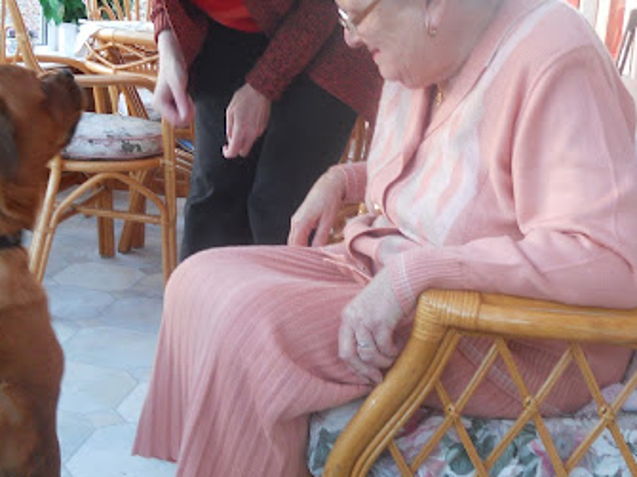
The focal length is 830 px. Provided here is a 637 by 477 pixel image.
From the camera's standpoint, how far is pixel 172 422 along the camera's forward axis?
120cm

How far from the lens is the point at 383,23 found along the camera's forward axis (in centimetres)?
109

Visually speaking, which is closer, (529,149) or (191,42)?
(529,149)

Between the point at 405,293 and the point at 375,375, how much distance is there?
13cm

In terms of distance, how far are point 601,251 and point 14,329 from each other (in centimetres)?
84

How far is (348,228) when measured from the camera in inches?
51.5

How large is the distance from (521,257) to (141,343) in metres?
1.74

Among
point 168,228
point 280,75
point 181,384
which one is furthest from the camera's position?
point 168,228

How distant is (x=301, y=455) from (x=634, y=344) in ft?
1.35

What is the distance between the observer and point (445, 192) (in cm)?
112

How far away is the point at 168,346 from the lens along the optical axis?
1205 mm

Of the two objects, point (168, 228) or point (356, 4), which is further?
point (168, 228)

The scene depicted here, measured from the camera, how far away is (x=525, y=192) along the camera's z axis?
1.01 meters

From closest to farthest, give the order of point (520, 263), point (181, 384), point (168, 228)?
1. point (520, 263)
2. point (181, 384)
3. point (168, 228)

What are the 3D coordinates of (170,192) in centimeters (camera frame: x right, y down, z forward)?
(-47, -14, 259)

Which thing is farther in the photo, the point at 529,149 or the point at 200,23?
the point at 200,23

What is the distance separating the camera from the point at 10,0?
2321 millimetres

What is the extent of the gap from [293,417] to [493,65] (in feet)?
1.66

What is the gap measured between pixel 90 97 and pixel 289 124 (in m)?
2.39

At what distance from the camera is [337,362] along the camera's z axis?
106cm

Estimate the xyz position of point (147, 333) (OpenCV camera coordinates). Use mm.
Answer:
(-535, 295, 2571)

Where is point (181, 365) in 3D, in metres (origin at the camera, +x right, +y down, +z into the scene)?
(-0.19, 0.18, 1.17)

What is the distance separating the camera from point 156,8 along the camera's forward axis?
1702 millimetres
